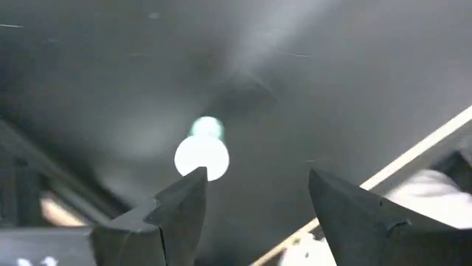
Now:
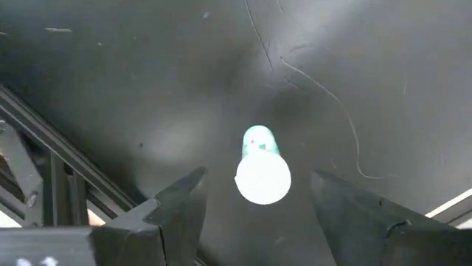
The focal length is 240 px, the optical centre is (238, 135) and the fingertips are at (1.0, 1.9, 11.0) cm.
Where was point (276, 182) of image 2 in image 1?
[213, 160]
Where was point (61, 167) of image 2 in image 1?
[14, 160]
